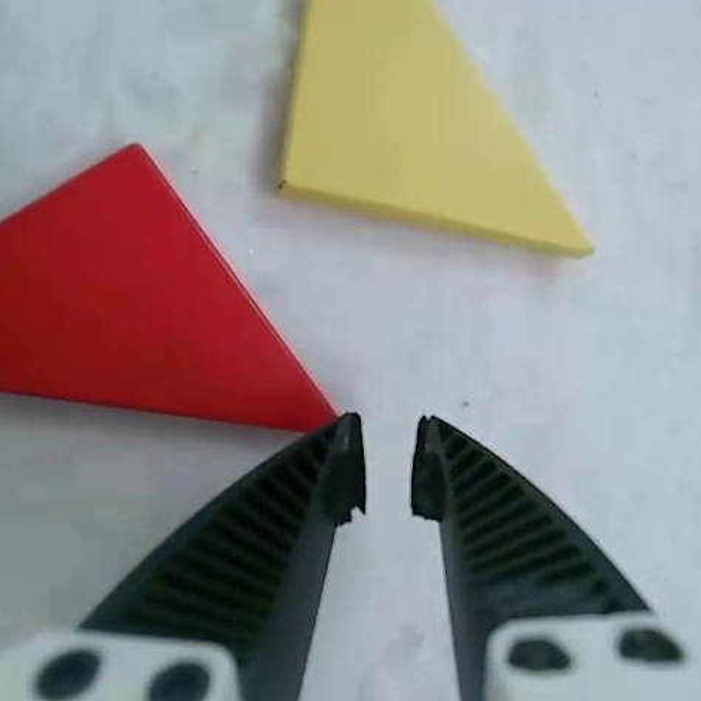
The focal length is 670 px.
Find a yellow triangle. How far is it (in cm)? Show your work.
Position in the image: (403, 134)
Edges: (426, 226), (464, 51)
Size in pixels = √((464 − 426)² + (226 − 51)²) = 179 px
True size ≈ 3.7 cm
Depth = focal length × true size ÷ size in pixels = 670 × 3.7 ÷ 179 = 13.8 cm
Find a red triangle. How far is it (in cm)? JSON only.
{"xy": [107, 297], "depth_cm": 12.4}
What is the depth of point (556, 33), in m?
0.159
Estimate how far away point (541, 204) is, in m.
0.146
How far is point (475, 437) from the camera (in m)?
0.152
